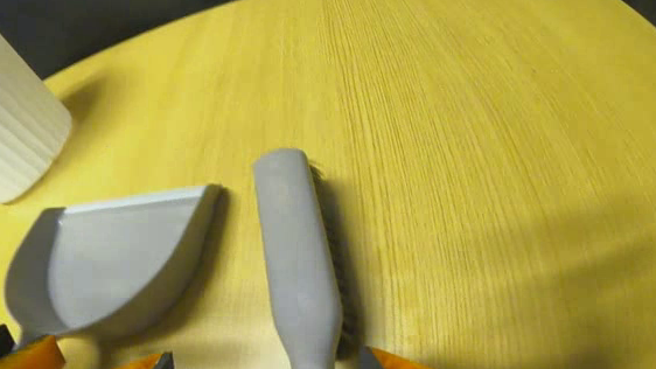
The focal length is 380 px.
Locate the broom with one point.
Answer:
(306, 289)

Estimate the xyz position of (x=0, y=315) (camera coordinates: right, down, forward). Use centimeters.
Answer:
(-30.3, 14.0, 22.9)

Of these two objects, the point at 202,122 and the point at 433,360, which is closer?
the point at 433,360

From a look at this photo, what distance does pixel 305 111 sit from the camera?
0.930 feet

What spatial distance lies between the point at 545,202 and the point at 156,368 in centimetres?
22.0

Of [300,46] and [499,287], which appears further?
[300,46]

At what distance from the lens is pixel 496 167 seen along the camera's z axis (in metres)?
0.217

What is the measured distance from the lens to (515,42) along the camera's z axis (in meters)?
0.284

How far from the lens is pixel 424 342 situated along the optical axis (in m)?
0.166

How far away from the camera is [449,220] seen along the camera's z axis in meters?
0.204

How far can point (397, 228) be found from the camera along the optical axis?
8.19 inches

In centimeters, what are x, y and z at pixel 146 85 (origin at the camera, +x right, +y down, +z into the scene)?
(-20.5, -13.4, 38.3)

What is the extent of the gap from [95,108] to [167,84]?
0.379ft

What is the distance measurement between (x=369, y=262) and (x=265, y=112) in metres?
0.165

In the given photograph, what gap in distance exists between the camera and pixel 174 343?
0.621 ft

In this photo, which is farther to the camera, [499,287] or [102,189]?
[102,189]

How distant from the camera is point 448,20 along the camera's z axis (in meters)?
0.321

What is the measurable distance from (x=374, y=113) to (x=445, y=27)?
0.145 meters
